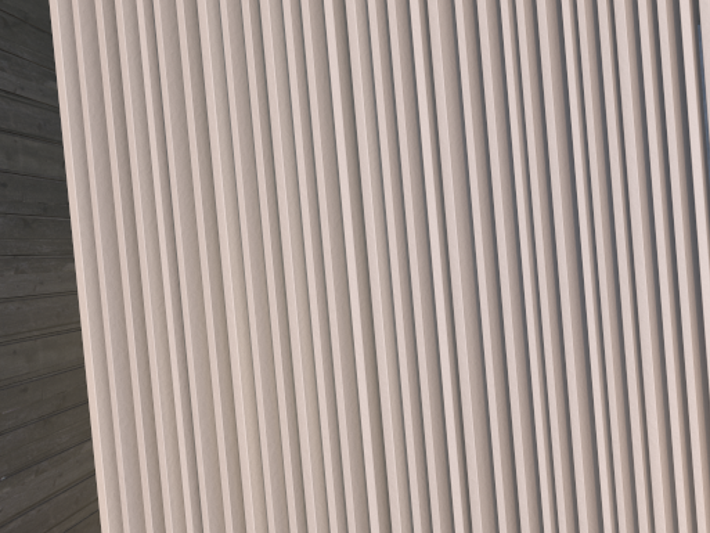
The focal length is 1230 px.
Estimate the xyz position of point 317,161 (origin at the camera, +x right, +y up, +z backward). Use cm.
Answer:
(-5, 15, -174)

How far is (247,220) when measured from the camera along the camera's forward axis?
1.75 metres

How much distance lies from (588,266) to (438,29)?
39 cm

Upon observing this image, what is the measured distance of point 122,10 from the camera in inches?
69.4

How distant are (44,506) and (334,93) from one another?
251cm

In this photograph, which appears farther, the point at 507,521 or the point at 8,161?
the point at 8,161

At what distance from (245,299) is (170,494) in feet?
0.98

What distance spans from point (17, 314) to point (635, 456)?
2.52m

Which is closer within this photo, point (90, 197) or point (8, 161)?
point (90, 197)

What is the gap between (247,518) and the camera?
1.76m

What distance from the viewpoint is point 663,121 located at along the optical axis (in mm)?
1712

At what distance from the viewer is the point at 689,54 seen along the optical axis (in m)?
1.67

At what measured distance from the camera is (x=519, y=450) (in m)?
1.71

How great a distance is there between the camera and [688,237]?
5.56 feet

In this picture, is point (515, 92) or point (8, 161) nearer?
point (515, 92)

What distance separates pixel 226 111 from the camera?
1766 mm

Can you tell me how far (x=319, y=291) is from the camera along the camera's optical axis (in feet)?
5.72

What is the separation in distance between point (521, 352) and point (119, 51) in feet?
2.32

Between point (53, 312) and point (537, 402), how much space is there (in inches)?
105

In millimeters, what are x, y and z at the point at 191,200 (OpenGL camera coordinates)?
(-232, 94, -1781)

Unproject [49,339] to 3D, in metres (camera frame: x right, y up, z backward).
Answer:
(-0.98, -0.24, -4.02)
